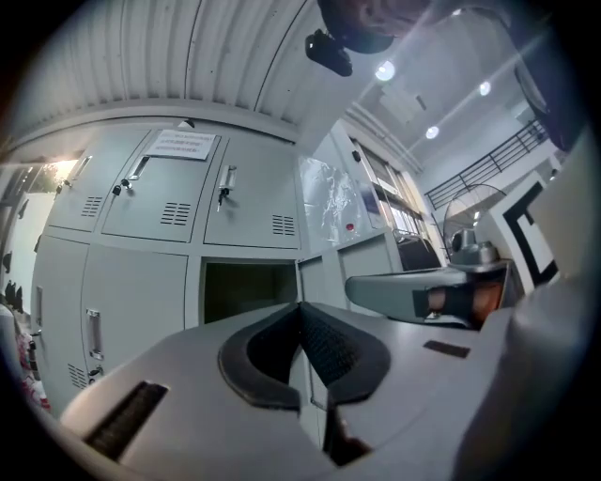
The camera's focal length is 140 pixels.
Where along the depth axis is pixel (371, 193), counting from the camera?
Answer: approx. 174.9 cm
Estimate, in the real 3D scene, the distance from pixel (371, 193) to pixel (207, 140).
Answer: approx. 189.2 cm
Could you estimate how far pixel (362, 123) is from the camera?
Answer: approx. 301.6 cm
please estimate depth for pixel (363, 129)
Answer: approx. 313.9 cm
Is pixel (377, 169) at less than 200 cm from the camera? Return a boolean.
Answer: false
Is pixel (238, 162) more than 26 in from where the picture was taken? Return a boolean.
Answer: false
